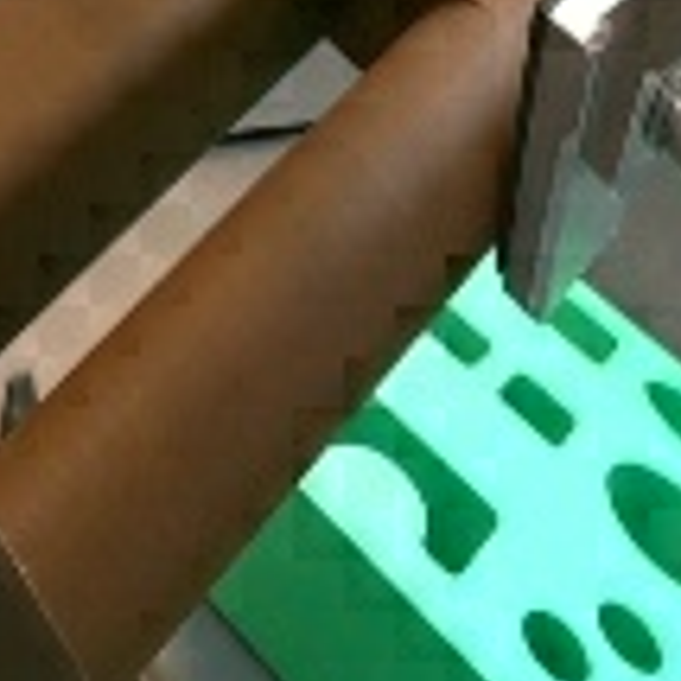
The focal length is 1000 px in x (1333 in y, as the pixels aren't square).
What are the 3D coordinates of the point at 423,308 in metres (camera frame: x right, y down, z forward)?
(0.010, -0.003, 0.123)

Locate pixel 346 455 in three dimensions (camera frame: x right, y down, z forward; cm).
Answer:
(0.2, 2.6, 30.8)

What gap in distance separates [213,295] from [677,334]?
0.49 metres

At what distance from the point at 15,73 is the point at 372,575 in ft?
0.60

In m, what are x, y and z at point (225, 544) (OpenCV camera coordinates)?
(-0.013, 0.017, 0.110)

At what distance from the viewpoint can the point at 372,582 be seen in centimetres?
28.3

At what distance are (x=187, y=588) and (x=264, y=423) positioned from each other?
16 mm

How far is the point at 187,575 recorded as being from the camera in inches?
4.21

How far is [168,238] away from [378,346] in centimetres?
34.0

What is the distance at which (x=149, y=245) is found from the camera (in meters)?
0.44

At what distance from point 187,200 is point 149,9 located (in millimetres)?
353

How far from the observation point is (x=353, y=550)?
284 millimetres

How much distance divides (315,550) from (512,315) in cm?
15.8

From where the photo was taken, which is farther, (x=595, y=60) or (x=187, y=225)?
(x=187, y=225)

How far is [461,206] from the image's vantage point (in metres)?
0.12

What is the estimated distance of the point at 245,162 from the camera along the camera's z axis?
1.743 feet

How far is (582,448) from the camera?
1.217 feet

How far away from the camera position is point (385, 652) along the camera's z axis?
0.936 ft

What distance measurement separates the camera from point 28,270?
0.417 ft
